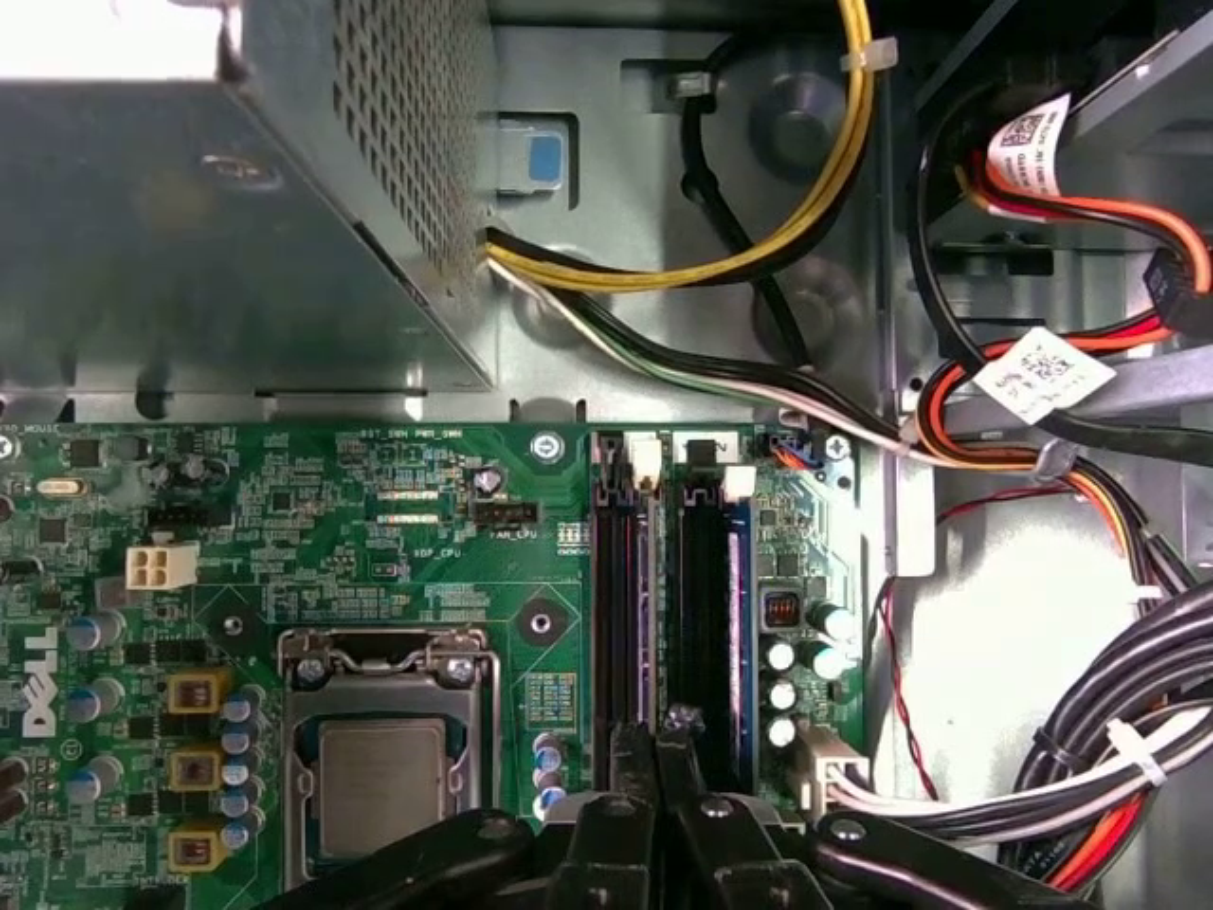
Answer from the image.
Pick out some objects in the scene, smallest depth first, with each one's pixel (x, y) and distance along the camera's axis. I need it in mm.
black cable bundle: [1168, 653], 137 mm
yellow and black cable: [541, 266], 169 mm
green motherboard: [243, 664], 182 mm
thin red wire: [884, 607], 199 mm

